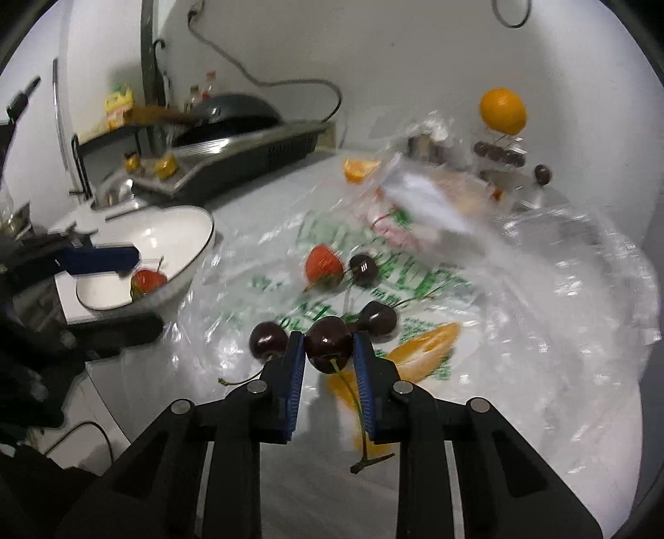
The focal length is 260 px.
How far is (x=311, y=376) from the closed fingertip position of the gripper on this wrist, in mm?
46

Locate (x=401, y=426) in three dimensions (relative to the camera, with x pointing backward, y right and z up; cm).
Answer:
(-6.5, 2.2, -4.7)

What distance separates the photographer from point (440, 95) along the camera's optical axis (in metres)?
0.441

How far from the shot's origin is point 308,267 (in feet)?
0.687

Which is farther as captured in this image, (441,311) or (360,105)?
(360,105)

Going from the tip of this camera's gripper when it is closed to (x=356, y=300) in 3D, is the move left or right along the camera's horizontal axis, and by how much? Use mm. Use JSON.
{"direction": "right", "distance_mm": 22}

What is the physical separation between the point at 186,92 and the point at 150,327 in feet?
3.650

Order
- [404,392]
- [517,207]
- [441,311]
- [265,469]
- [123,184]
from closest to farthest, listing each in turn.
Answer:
1. [404,392]
2. [265,469]
3. [441,311]
4. [517,207]
5. [123,184]

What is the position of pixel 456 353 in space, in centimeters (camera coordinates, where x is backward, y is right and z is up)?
(-16.6, 9.5, -6.1)

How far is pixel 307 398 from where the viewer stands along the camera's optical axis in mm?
146

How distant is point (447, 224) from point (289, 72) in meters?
0.680

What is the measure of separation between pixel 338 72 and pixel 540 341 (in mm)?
690

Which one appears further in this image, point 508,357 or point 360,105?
point 360,105

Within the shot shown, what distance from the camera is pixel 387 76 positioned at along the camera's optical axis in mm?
468

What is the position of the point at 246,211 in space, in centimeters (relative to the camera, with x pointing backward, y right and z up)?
(-34.4, -11.7, 8.5)

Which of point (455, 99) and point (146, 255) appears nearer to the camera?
point (146, 255)

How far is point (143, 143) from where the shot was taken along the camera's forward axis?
0.893 m

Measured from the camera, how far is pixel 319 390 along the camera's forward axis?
151 millimetres

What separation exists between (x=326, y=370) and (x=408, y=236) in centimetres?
13.6

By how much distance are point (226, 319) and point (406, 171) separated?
0.611 ft

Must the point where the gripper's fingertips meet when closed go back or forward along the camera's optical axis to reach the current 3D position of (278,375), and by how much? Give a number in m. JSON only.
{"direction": "back", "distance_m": 0.043}

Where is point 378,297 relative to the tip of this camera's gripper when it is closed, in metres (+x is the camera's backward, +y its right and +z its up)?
(-0.085, 0.042, 0.014)

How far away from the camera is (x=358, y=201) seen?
0.717ft

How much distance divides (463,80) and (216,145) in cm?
53.5

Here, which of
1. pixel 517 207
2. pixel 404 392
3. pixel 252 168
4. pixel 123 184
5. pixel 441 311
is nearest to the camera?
pixel 404 392

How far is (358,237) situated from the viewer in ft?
0.788

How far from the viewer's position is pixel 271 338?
158mm
